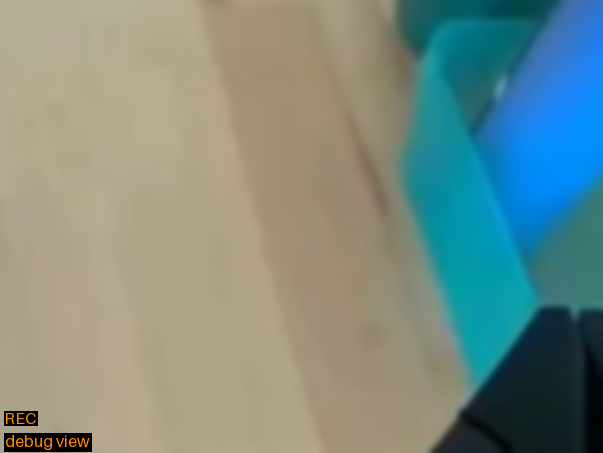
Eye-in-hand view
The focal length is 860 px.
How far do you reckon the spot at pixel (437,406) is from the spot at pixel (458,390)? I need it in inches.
0.4
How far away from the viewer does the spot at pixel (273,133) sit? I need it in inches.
13.6
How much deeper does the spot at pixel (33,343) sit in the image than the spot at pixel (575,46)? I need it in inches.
2.0
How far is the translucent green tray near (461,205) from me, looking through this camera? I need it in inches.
11.3
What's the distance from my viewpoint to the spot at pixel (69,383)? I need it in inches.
11.2
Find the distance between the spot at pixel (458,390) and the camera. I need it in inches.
12.1
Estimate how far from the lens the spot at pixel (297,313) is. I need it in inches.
12.2
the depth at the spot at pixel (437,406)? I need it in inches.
11.9
